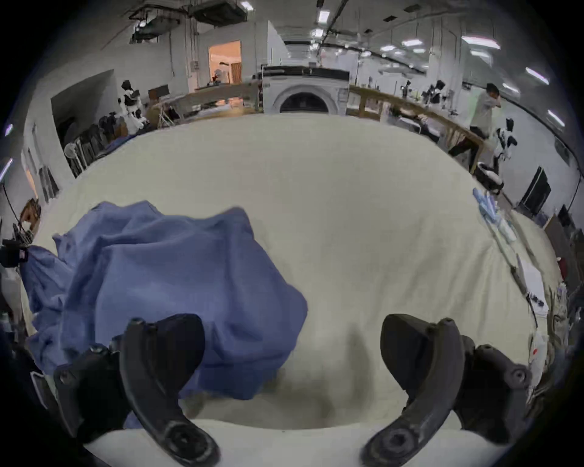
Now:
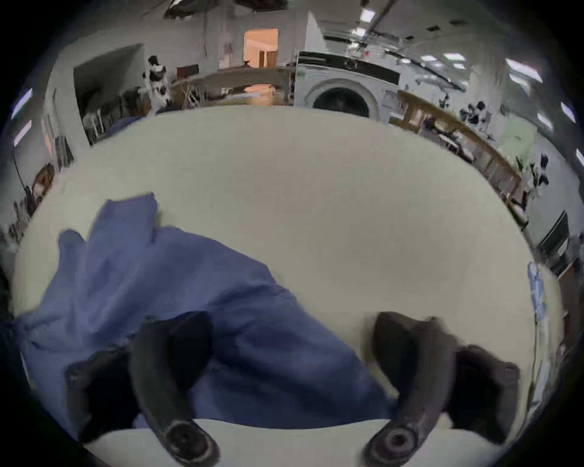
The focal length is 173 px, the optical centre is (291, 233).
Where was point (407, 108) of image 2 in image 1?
[360, 100]
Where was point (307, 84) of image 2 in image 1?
[272, 93]
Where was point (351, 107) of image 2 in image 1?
[314, 106]
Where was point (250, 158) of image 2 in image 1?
[243, 144]
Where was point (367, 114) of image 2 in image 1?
[327, 111]
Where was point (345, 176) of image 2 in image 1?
[300, 146]
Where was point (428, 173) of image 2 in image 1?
[363, 139]
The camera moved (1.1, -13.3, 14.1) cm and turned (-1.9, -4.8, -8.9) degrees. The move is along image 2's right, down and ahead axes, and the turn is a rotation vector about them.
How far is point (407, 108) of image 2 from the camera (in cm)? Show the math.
In image 1: (360, 100)
Lens distortion: too large to triangulate
Depth by eye ≈ 72.8 cm
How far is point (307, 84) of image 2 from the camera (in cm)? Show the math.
In image 1: (272, 93)
Lens distortion: too large to triangulate
Depth by eye ≈ 73.6 cm
